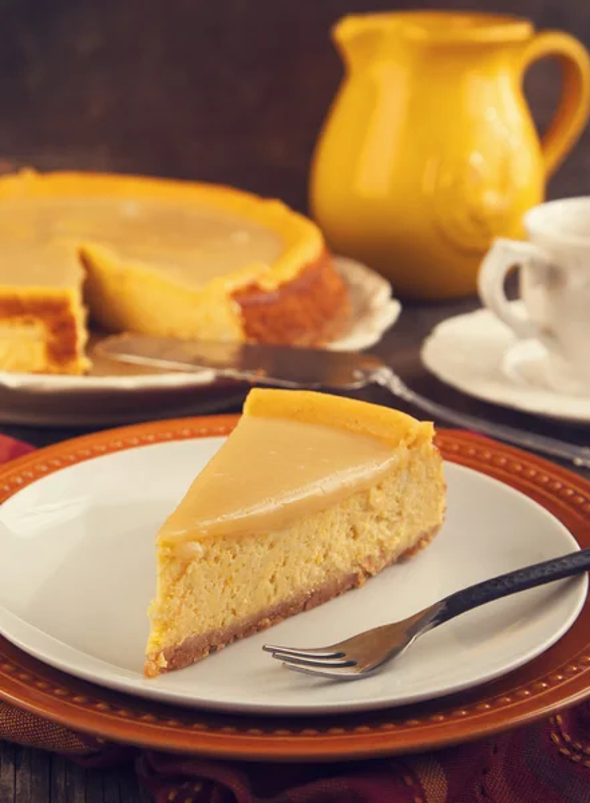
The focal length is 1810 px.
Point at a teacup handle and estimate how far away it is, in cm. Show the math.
Location: (497, 280)
Endpoints: (505, 238), (518, 336)
Size in the image = sqrt((518 - 505)**2 + (336 - 238)**2) = 99 px
Real size ~ 4.8 cm
Depth = focal length * real size / size in the image = 1810 * 4.8 / 99 = 87.8 cm
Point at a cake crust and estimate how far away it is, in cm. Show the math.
Location: (270, 614)
Endpoints: (145, 673), (439, 529)
Size in the image = sqrt((439 - 145)**2 + (673 - 529)**2) = 327 px
Real size ~ 10.9 cm
Depth = focal length * real size / size in the image = 1810 * 10.9 / 327 = 60.3 cm
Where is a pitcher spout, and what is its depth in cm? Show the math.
Location: (357, 38)
Endpoints: (341, 58), (375, 15)
Size in the image = sqrt((375 - 341)**2 + (58 - 15)**2) = 55 px
Real size ~ 3.1 cm
Depth = focal length * real size / size in the image = 1810 * 3.1 / 55 = 102.0 cm
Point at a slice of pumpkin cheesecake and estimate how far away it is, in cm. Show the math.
Location: (289, 518)
Endpoints: (147, 644), (418, 422)
Size in the image = sqrt((418 - 147)**2 + (644 - 422)**2) = 350 px
Real size ~ 12.1 cm
Depth = focal length * real size / size in the image = 1810 * 12.1 / 350 = 62.6 cm
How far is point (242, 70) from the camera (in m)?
1.198
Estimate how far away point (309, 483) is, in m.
0.623
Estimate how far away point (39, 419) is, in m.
0.822
